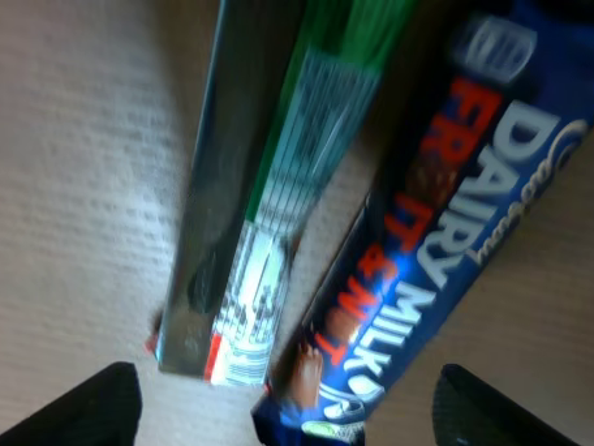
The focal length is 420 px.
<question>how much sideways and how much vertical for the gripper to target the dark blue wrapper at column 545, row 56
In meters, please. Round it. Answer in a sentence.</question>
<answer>For the TCP to aim directly at the dark blue wrapper at column 545, row 56, the required in-plane correction is 0.04 metres to the right and 0.07 metres up.</answer>
